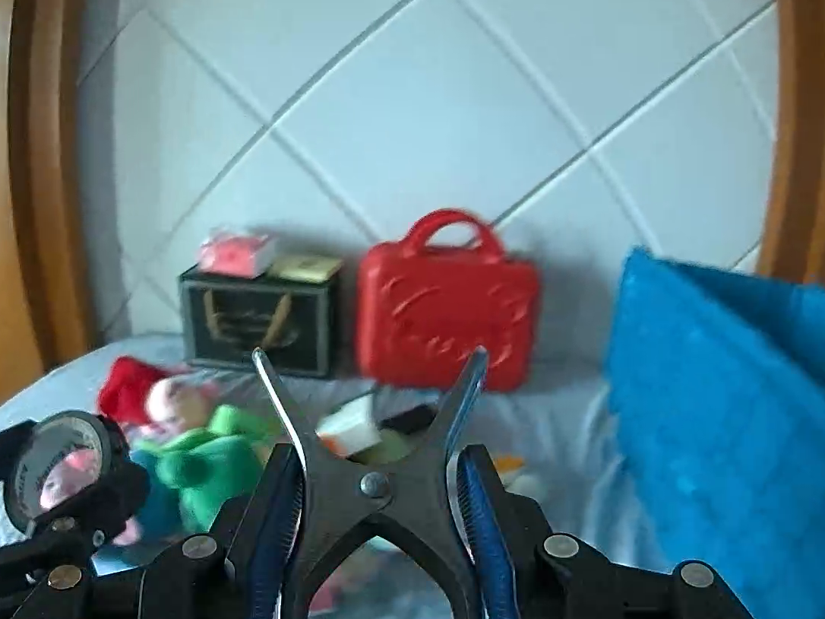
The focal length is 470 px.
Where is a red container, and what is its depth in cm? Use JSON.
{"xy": [425, 303], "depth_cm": 72.6}
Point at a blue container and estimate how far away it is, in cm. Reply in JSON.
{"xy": [771, 417], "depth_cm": 25.7}
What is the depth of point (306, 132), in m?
0.80
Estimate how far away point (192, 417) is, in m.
0.60
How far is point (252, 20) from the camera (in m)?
0.71
